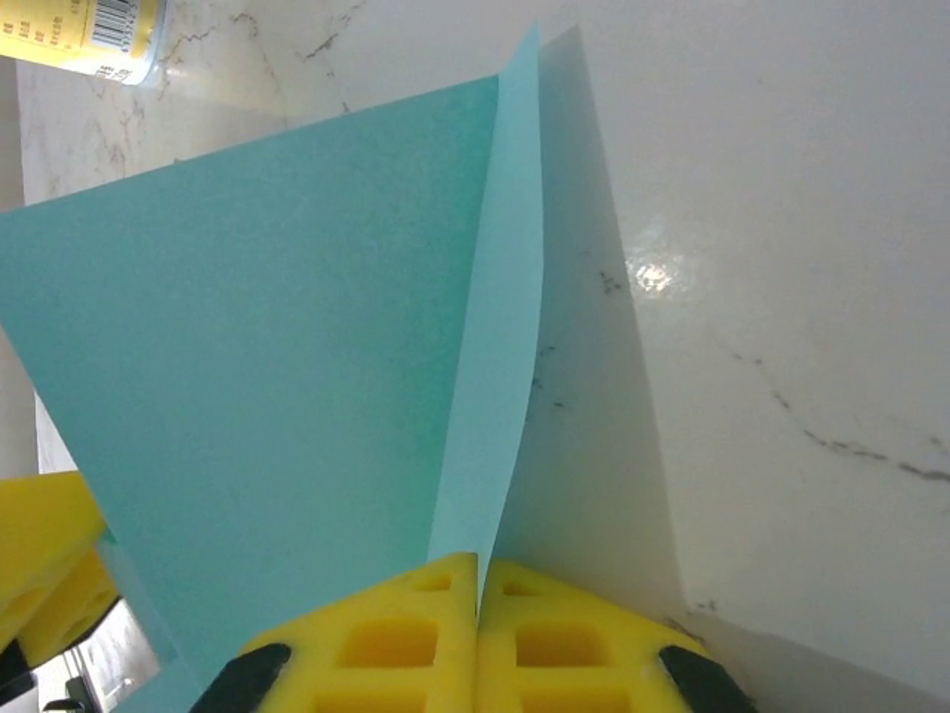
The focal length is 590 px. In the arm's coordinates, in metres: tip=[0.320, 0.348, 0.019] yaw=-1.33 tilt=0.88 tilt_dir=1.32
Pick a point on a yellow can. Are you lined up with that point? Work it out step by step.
Yellow can: at (89, 30)
Where the gripper would land if lowered vertically: (499, 578)
Gap right in the image ~ -0.158 m
Gap up in the image ~ 0.136 m
Image right, in the arm's axes = (cos(yaw), sin(yaw)) = (cos(-1.33), sin(-1.33)) = (0.238, -0.971)
Image up, in the arm's axes = (-sin(yaw), cos(yaw)) = (0.971, 0.238)
Move = gap right * image right + gap up * image up = -0.158 * (0.238, -0.971) + 0.136 * (0.971, 0.238) = (0.094, 0.186) m
New position = tip + move = (0.320, 0.348) + (0.094, 0.186) = (0.414, 0.534) m
Distance to move = sqrt(0.094**2 + 0.186**2) = 0.208 m
Lined up (within 0.02 m)? 0.208 >= 0.02, so no
